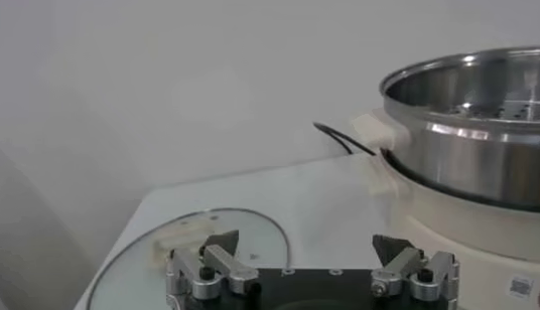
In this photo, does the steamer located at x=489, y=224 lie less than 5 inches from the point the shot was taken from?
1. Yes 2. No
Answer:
2.
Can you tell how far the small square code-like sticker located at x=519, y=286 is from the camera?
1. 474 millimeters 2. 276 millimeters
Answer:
2.
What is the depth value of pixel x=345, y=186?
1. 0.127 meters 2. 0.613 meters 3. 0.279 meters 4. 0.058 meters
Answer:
2.
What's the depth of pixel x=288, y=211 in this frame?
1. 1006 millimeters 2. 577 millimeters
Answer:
2.
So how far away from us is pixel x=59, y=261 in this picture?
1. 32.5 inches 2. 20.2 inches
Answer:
1.
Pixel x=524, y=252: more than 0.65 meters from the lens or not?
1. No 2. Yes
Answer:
1.
